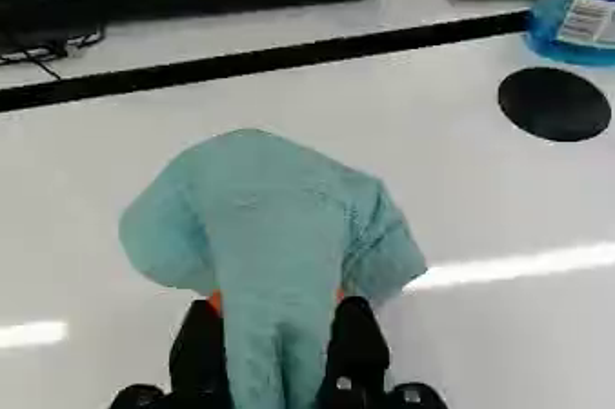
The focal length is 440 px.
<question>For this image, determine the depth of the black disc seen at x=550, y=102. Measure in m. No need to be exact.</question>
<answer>Around 0.37 m.</answer>
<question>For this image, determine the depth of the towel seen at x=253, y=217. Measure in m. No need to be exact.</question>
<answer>Around 0.15 m.</answer>
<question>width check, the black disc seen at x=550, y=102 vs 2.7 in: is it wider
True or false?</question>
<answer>True.</answer>
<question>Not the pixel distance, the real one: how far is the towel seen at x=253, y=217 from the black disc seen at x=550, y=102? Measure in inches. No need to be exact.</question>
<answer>Around 13 in.</answer>
